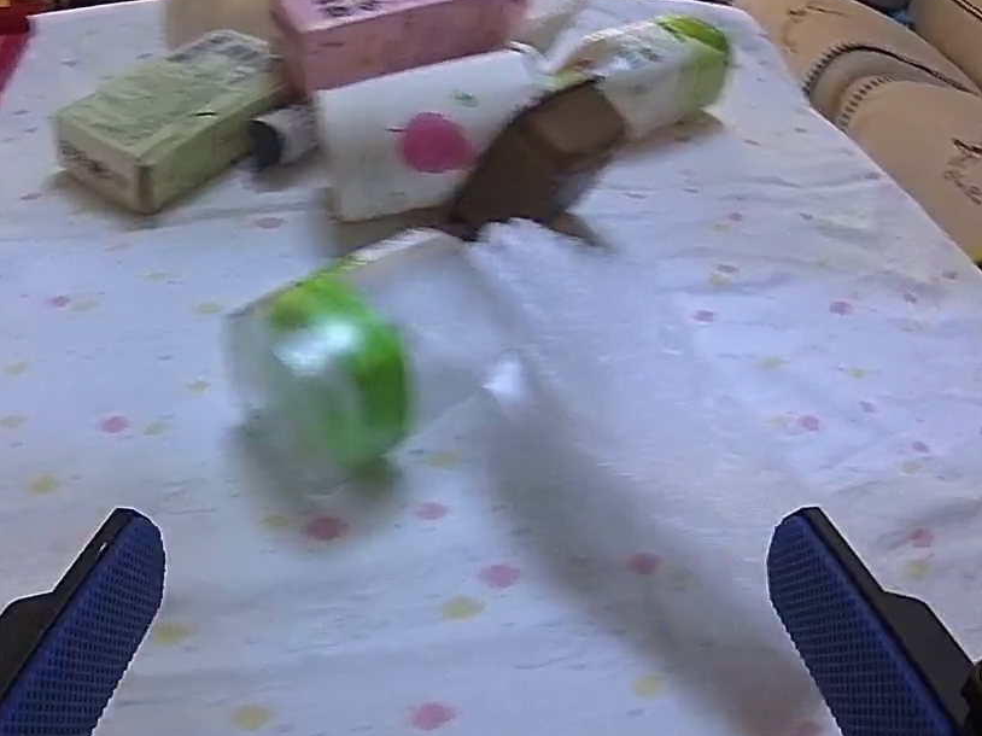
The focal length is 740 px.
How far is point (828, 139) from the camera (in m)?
0.422
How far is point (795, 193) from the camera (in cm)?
36.2
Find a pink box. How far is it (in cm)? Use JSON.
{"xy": [391, 15], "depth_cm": 31.9}
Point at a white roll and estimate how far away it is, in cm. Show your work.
Location: (404, 140)
Edges: (325, 159), (514, 116)
Span in pixels = √((514 − 325)² + (159 − 116)²) = 194 px
True span ≈ 7.3 cm
Distance from the camera = focal length × true span / span in pixels = 740 × 7.3 / 194 = 27.8 cm
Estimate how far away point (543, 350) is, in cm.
25.7
